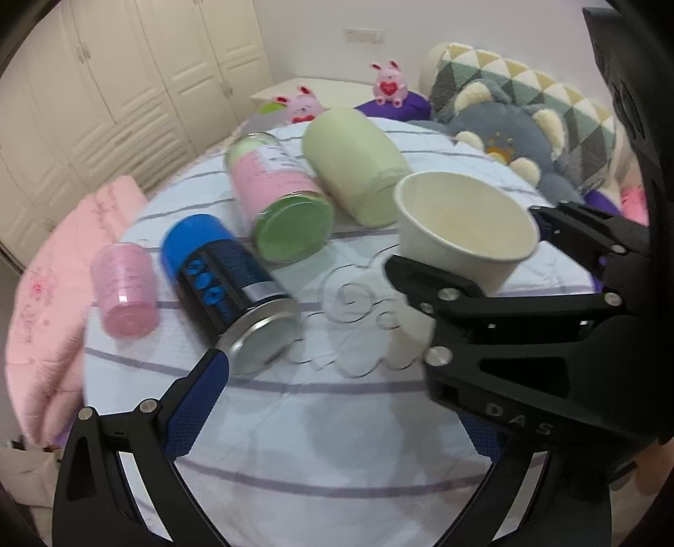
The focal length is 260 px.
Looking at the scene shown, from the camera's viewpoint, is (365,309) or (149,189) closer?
(365,309)

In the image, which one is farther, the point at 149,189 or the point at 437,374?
the point at 149,189

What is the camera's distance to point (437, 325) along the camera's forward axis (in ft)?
0.26

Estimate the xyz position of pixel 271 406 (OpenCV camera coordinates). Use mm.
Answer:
(-39, 83, 148)

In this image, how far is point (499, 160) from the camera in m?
0.55

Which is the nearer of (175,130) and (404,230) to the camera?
(404,230)

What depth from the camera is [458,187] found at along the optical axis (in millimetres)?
125

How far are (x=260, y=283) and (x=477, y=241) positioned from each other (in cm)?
12.3

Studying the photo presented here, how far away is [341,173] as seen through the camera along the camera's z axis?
0.625 feet

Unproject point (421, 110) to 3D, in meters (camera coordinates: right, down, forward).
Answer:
(0.299, -0.556, 0.698)

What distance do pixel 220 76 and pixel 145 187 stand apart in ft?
3.09

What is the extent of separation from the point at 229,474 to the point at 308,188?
0.662 ft

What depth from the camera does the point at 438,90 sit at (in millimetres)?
667

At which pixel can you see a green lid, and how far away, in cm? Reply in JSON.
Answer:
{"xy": [293, 229], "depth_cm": 18.3}

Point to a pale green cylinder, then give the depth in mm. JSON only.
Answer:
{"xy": [354, 164], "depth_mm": 185}

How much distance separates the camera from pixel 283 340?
0.15 m

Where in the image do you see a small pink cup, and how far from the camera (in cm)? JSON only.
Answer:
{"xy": [124, 290], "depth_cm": 16.0}

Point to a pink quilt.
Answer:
(55, 294)

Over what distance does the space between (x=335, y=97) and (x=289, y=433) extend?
1.30 meters

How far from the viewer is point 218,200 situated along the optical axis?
0.27 metres

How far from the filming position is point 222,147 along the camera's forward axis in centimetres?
125.8
